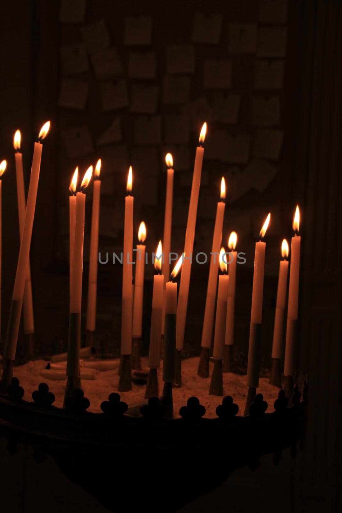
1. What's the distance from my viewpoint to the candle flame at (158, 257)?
0.610 metres
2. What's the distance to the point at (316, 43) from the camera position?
1.021 metres
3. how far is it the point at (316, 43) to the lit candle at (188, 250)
0.467 metres
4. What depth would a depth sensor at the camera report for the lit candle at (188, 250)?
0.713 metres
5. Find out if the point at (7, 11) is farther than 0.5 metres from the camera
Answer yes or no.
Yes
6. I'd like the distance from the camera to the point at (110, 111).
1.067 metres
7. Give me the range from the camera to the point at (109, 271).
1.067 metres
